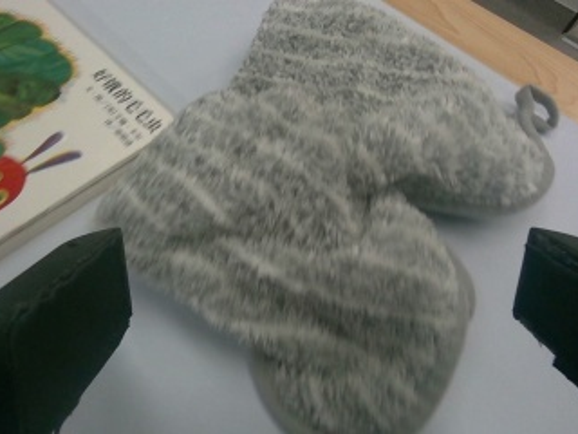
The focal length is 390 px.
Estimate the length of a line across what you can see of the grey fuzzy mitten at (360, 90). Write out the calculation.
True span ~ 16.4 cm
Opposite edges: (256, 38), (548, 184)
Span in the image = sqrt((548 - 256)**2 + (184 - 38)**2) = 326 px
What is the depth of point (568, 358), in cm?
7.4
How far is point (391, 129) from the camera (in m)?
0.170
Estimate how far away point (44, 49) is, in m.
0.207
